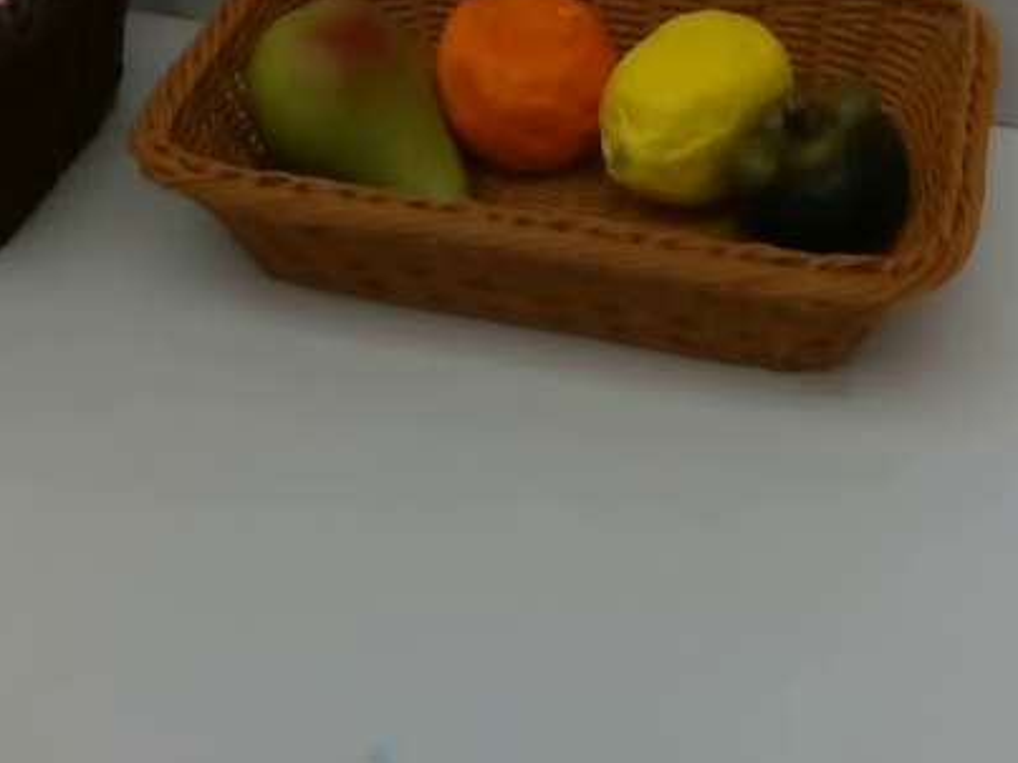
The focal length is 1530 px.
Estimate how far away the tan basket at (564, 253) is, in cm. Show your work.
True size ≈ 29.5 cm
Opposite edges: (158, 90), (981, 191)
Size in the image = sqrt((981 - 158)^2 + (191 - 90)^2) = 829 px
Depth = focal length * true size / size in the image = 1530 * 29.5 / 829 = 54.4 cm
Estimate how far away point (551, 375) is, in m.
0.553
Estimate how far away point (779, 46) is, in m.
0.582
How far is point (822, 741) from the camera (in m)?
0.449
